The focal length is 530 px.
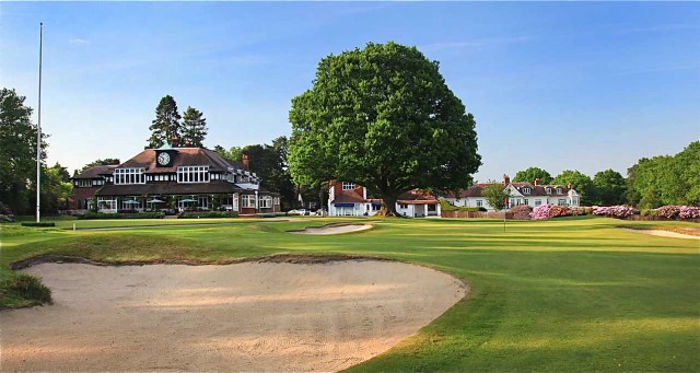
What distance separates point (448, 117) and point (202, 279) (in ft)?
132

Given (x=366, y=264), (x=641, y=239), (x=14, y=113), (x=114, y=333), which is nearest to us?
(x=114, y=333)

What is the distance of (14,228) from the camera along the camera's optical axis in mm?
28672

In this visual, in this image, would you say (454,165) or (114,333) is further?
(454,165)

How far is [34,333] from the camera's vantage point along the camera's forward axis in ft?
32.3

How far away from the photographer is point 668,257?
16859 mm

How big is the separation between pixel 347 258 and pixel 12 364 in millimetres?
9505

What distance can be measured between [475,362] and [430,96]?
45.2 metres

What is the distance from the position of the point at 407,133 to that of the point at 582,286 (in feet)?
118

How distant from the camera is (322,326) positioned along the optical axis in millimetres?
9992

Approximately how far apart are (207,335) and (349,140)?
3935 centimetres

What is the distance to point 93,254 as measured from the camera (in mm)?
17547

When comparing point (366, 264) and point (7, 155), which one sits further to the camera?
point (7, 155)

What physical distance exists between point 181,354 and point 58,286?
7.63 m

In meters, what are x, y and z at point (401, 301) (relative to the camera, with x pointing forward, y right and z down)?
(11.49, 1.13, 2.50)

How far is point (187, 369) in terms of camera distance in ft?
25.7

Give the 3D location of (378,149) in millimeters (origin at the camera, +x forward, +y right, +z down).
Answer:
(46875, 2579, -3308)

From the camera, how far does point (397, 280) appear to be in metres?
13.5

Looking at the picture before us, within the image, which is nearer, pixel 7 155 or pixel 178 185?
pixel 7 155

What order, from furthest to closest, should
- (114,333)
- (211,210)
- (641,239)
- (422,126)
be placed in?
1. (211,210)
2. (422,126)
3. (641,239)
4. (114,333)

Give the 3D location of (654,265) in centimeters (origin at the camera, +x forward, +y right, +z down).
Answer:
(1487, 859, 222)

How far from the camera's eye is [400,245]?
67.5ft

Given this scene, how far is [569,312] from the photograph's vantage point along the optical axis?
365 inches
